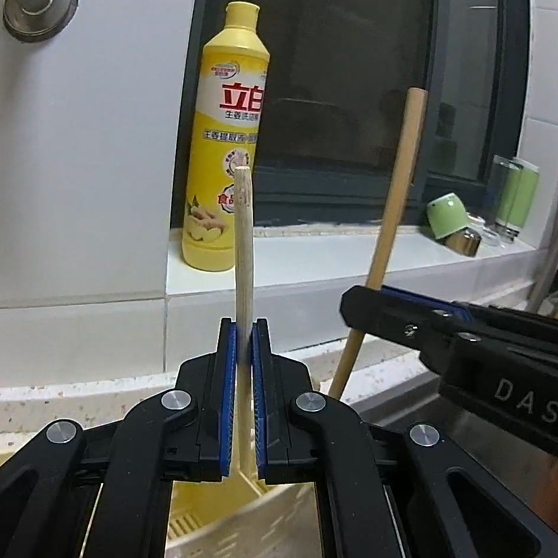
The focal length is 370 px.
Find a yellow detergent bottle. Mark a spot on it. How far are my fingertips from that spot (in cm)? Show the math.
Where the fingertips would meet: pixel (238, 341), depth: about 13.1 cm
Yellow detergent bottle: pixel (234, 62), depth: about 26.6 cm
Forward = object depth - fingertip depth = 26.6 - 13.1 = 13.5 cm
Right of the fingertips: about -0.3 cm
Down from the fingertips: about -18.3 cm
Straight-line distance = sqrt(forward^2 + right^2 + down^2) = sqrt(13.5^2 + (-0.3)^2 + (-18.3)^2) = 22.7 cm
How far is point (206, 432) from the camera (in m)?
0.07
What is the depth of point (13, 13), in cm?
16.0
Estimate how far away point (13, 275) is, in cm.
23.2
